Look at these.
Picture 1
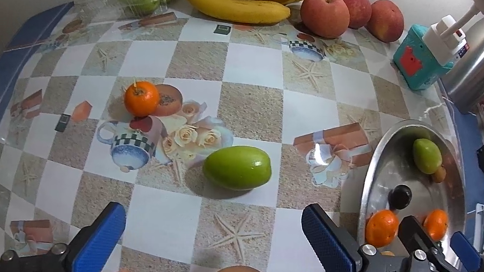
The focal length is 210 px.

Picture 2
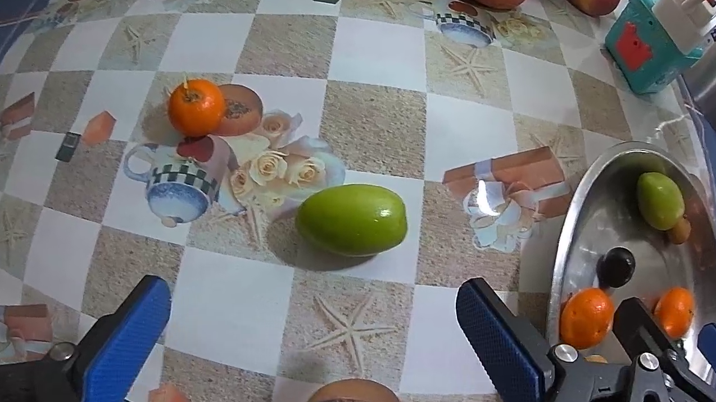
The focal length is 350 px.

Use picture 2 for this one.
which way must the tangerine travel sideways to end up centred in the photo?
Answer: right
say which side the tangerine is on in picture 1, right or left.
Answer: left
